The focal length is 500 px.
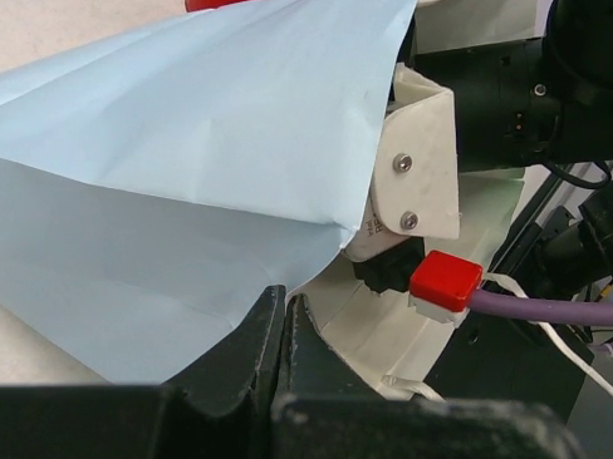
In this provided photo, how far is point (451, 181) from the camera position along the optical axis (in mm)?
156

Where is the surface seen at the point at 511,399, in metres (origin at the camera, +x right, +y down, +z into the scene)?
(0.186, 0.154, 0.441)

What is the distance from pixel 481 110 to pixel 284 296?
120 mm

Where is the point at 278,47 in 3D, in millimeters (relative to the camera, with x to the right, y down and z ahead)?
(-9, -56, 152)

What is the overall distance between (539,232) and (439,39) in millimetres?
407

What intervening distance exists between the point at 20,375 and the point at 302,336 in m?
0.262

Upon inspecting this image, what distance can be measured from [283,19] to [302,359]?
0.117 meters

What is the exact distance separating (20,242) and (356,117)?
17.0cm

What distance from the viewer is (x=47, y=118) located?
19.0cm

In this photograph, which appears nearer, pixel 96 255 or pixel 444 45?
pixel 96 255

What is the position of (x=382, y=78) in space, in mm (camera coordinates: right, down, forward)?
(20, -39, 130)

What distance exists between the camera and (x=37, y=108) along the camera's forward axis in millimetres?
197

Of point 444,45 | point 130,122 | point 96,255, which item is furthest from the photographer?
point 444,45

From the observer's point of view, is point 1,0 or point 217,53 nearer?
point 217,53

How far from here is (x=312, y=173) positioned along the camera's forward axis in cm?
12.9

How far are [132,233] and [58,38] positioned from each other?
331mm

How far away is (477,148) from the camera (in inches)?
8.15

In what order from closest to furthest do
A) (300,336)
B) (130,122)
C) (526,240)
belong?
1. (300,336)
2. (130,122)
3. (526,240)

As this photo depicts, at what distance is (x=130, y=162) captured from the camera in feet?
0.503

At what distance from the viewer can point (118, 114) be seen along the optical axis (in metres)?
0.171

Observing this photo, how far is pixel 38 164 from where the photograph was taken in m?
0.177

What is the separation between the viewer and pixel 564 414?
0.459 m

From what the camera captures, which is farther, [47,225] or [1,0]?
[1,0]
